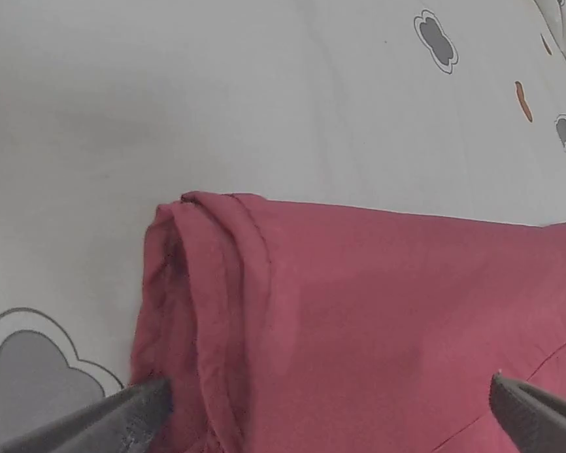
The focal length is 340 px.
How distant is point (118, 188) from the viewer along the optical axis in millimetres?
89

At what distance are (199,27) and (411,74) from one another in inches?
4.71

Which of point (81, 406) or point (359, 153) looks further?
point (359, 153)

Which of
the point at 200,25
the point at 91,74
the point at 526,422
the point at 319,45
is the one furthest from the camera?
the point at 319,45

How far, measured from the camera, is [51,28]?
0.082m

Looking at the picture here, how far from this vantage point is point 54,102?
8.2 centimetres

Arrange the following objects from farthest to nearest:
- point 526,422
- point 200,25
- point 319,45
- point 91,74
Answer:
point 319,45 → point 200,25 → point 91,74 → point 526,422

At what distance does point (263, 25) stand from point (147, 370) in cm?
12.6

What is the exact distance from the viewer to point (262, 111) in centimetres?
11.6

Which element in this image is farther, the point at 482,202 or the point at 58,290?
the point at 482,202

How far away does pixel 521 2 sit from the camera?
36.9cm

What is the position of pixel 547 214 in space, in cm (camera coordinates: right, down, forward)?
(23.9, -0.9, 25.3)

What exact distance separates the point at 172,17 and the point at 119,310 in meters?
0.094

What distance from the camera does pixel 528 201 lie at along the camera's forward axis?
231 millimetres

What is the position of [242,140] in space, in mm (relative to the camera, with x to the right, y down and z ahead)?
(-14, -28, 110)

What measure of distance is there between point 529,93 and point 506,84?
0.228ft

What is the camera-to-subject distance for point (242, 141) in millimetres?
110

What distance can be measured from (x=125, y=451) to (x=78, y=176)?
0.227 ft

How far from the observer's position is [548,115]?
311 millimetres

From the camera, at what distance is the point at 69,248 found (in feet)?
0.262

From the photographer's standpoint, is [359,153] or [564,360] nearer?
[359,153]

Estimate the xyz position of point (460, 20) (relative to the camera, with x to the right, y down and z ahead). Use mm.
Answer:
(140, -168, 224)

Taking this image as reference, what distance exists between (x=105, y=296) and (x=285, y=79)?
9.7cm
